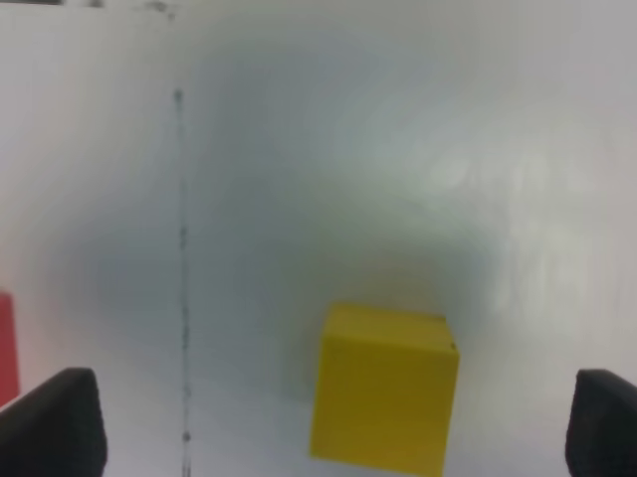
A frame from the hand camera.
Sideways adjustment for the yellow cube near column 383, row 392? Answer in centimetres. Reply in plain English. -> The sideways correction needed to align the end effector with the yellow cube near column 383, row 392 is 1.6cm right.
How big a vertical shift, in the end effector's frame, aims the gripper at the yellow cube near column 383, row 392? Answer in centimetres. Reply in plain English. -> In the end effector frame, the vertical misalignment between the approach axis and the yellow cube near column 383, row 392 is 4.1cm down.
